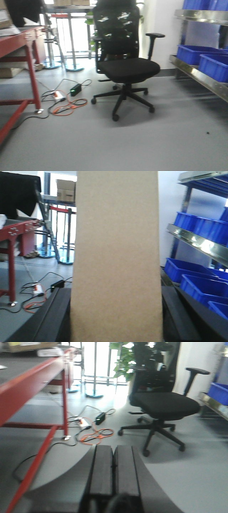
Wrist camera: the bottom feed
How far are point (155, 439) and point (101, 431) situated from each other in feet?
1.786

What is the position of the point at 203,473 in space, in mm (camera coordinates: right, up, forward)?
(718, -418, 1371)

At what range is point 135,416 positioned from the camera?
2.174 metres

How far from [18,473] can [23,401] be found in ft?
2.478

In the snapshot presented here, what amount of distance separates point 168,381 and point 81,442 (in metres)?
1.010

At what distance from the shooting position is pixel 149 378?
65.54 inches

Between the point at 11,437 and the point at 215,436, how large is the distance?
6.672 ft

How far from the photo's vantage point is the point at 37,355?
1.106 meters

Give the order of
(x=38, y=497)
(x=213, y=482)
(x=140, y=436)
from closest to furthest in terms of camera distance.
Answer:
(x=38, y=497), (x=213, y=482), (x=140, y=436)

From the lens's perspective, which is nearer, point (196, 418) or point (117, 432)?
point (117, 432)

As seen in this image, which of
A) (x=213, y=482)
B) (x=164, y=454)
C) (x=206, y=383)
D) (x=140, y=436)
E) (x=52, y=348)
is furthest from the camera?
(x=206, y=383)

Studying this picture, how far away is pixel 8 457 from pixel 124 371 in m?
1.815

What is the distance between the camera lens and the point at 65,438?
1.586 meters

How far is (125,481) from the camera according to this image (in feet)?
0.268

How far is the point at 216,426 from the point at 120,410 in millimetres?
1176

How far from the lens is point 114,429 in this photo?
185.7cm

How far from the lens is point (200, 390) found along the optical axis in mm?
2157

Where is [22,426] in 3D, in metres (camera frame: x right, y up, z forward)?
(-0.747, -0.063, 1.507)

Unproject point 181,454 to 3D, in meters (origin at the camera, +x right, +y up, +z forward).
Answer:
(0.627, -0.311, 1.565)

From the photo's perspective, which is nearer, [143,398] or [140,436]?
[143,398]

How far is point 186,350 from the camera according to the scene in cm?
206.3

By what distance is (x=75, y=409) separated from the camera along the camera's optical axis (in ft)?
7.286

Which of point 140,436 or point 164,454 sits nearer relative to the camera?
point 164,454
